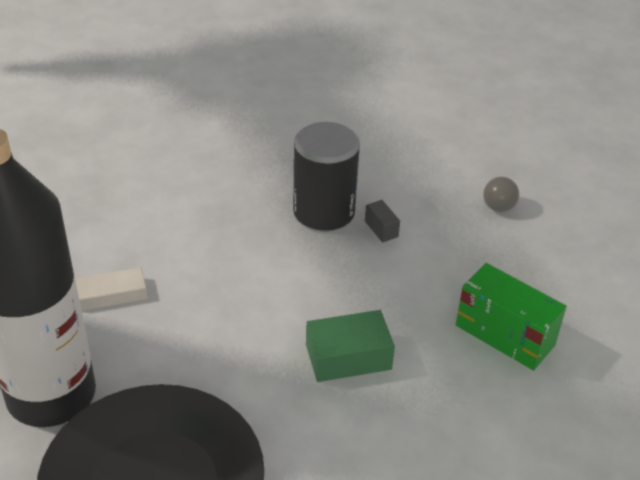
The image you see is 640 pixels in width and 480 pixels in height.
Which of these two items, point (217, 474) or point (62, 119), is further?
point (62, 119)

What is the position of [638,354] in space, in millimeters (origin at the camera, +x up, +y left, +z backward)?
(-120, -333, -1033)

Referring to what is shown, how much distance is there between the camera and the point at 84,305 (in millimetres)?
1050

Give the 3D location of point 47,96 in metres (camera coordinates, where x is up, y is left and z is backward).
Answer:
(0.194, 0.369, -1.340)

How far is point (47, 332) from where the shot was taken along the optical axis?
86.3 cm

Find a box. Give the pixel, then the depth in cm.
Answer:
(510, 315), 99.0 cm

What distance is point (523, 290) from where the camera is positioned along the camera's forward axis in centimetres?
100.9

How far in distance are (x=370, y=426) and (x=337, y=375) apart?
6.6 centimetres

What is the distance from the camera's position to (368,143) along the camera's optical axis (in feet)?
4.213

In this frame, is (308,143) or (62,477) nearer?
(62,477)

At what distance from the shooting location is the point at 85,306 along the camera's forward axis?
1051 millimetres

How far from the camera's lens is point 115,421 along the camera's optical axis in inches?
36.91

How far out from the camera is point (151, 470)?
2.979ft

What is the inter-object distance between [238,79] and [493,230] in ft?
1.442

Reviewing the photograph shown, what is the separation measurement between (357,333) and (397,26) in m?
0.661

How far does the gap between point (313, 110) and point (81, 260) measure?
1.295ft

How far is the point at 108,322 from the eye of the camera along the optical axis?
3.427 ft

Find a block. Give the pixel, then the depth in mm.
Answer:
[382, 221], 1132 mm

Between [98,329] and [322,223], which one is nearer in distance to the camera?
[98,329]
